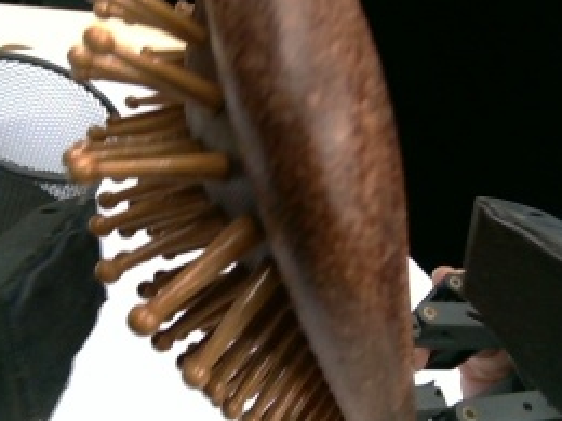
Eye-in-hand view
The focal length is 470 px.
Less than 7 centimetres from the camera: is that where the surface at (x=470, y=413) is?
No
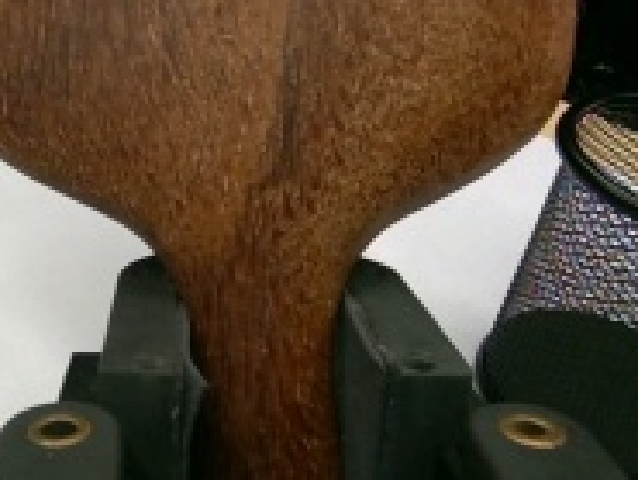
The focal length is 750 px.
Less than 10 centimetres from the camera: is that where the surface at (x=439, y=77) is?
Yes
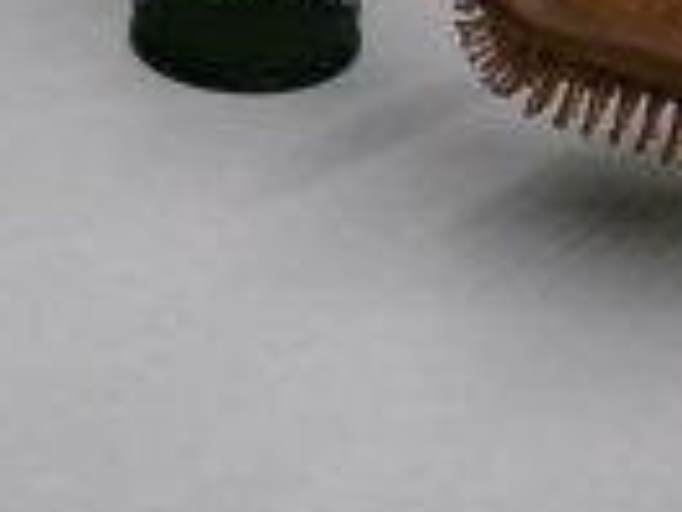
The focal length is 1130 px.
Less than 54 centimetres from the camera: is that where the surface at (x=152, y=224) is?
Yes
